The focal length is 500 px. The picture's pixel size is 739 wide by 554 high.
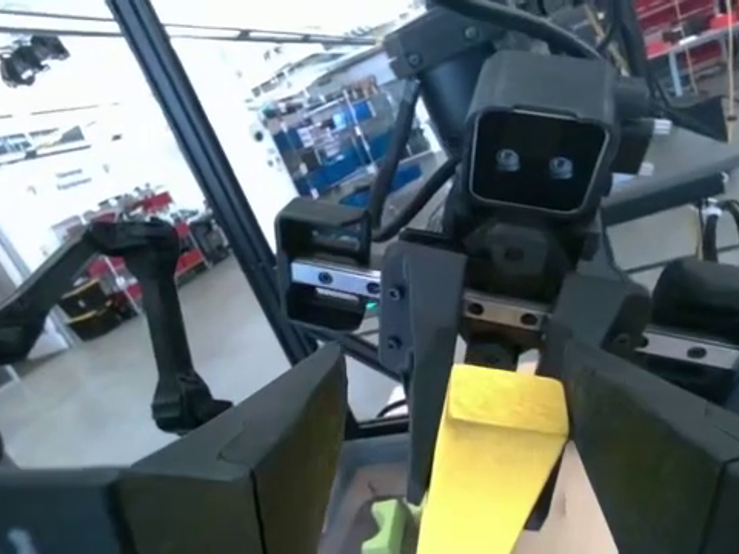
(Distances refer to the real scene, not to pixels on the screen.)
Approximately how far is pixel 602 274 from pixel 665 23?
6162mm

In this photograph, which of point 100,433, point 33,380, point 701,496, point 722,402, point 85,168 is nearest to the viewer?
point 701,496

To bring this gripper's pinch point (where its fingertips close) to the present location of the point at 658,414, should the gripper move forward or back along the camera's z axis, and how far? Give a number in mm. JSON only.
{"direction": "back", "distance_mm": 40}

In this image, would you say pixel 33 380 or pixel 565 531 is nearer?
pixel 565 531

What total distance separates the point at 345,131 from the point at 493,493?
17.091 feet

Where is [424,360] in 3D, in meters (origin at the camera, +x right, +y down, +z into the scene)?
(0.017, 0.026, 0.153)

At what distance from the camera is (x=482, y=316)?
187mm

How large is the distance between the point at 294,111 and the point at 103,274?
102.16 inches

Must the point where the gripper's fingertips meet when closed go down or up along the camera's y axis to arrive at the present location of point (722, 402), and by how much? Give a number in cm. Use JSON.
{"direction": "down", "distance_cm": 2.8}

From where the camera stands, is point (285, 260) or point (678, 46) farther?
point (678, 46)

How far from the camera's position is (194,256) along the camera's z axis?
5.095 m

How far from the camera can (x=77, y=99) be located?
15.216 feet

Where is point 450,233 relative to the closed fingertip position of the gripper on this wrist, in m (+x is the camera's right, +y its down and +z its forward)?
(0.013, -0.036, 0.083)

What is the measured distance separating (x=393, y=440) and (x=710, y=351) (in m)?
0.490

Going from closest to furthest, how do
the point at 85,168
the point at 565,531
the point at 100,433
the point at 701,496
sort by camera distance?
the point at 701,496
the point at 565,531
the point at 100,433
the point at 85,168

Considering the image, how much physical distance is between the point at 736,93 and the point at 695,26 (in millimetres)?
809

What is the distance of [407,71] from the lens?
9.03 inches

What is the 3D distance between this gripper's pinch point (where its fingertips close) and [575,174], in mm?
94

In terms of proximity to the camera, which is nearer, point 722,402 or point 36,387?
point 722,402

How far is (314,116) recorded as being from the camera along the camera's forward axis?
496.7 cm

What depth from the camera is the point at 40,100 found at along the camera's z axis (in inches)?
178.10

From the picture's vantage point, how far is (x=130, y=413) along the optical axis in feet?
11.331

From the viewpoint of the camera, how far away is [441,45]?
0.705 feet

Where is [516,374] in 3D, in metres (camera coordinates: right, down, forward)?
(0.032, 0.021, 0.104)

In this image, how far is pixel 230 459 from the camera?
0.060 metres

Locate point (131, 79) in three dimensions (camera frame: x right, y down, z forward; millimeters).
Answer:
(-2189, -1829, 4770)

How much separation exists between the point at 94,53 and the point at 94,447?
135.27 inches
